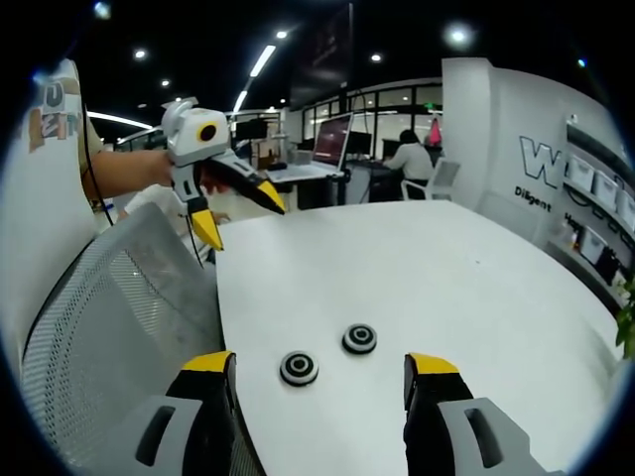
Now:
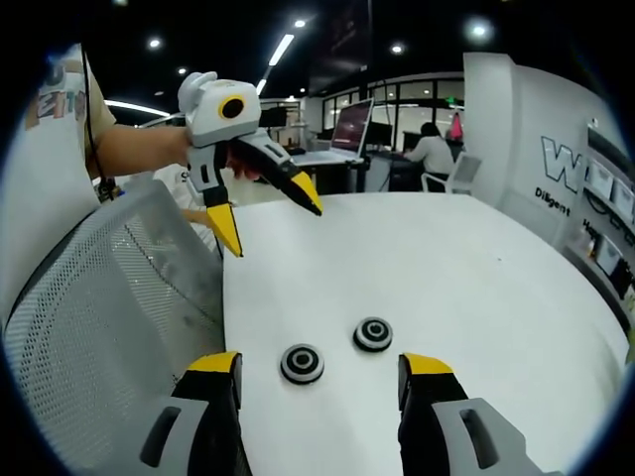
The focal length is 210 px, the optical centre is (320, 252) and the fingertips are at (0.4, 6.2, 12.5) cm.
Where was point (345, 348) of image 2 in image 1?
[335, 352]
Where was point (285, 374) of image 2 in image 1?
[284, 377]
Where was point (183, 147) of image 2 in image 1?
[166, 167]
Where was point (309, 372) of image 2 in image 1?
[306, 374]
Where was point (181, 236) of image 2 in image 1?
[176, 256]
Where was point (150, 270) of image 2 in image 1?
[150, 291]
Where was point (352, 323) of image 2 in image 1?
[340, 330]
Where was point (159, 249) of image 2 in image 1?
[158, 270]
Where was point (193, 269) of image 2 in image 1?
[190, 287]
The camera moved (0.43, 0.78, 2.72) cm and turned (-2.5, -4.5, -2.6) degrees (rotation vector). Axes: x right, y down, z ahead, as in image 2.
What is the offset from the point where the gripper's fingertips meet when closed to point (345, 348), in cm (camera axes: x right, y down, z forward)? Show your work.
In image 1: (335, 352)
Lens distortion: small
Corrected for the turn = (335, 352) rotated by (2.5, 4.5, 2.6) degrees = (347, 343)
Disparity in y = 343 - 348 = -5 px, too small to triangulate
Depth ~ 21.6 cm
Right of the camera ~ 2.9 cm
Down from the camera ~ 10.7 cm
Offset = (right, down, depth) - fingertips = (2.9, 10.7, 21.6) - (0.4, 6.2, 12.5) = (2.5, 4.5, 9.1) cm
Between the fingers? no
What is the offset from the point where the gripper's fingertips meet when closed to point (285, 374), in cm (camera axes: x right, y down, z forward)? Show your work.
In image 1: (284, 377)
Lens distortion: too large to triangulate
Depth ~ 17.6 cm
Right of the camera ~ -3.4 cm
Down from the camera ~ 11.7 cm
Offset = (right, down, depth) - fingertips = (-3.4, 11.7, 17.6) - (0.4, 6.2, 12.5) = (-3.8, 5.5, 5.1) cm
Between the fingers? no
